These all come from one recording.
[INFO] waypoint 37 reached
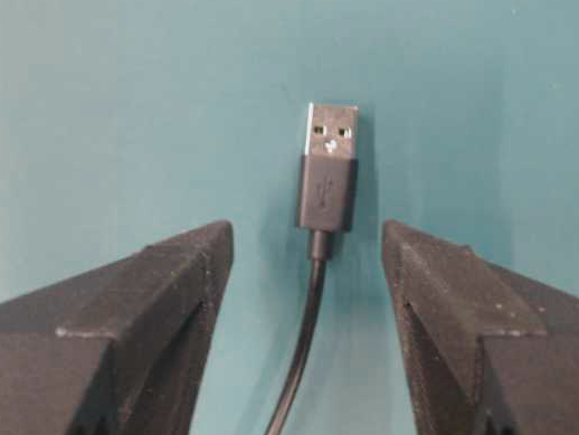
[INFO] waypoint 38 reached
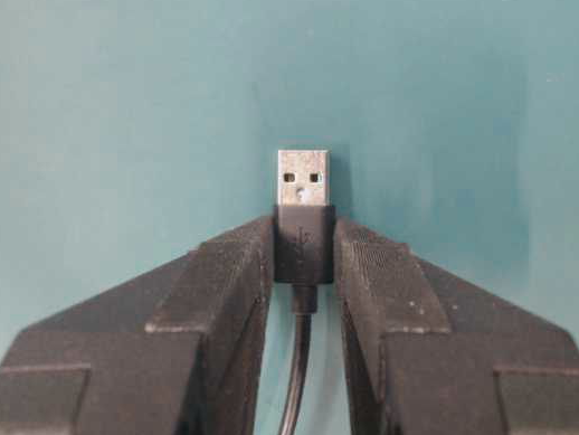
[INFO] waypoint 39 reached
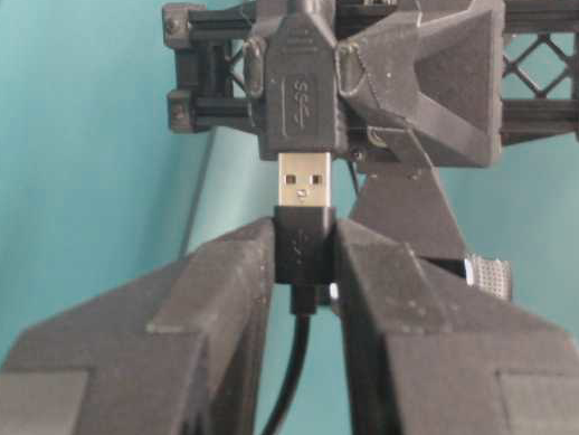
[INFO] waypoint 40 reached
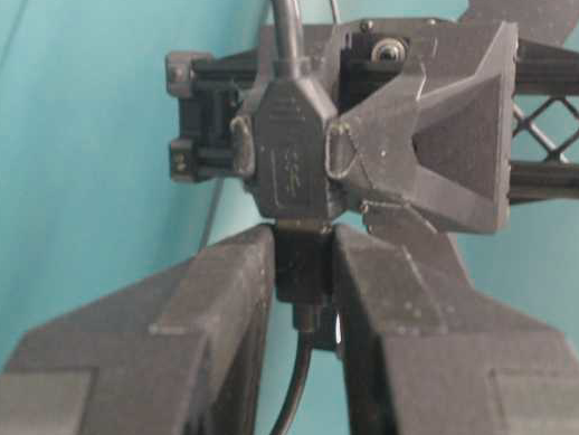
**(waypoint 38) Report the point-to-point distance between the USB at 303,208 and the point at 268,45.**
Estimated: 3.6 centimeters.

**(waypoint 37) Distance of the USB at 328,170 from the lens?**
Maybe 15.7 centimeters.

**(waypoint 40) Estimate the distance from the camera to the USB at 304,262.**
15.3 centimeters, roughly.

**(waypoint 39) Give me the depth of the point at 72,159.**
Roughly 36.0 centimeters.

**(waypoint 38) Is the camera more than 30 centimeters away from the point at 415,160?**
No

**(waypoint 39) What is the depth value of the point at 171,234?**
Estimated at 46.2 centimeters.

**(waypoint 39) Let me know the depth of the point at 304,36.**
It's about 10.9 centimeters away.

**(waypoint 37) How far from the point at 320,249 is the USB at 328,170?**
About 1.8 centimeters apart.

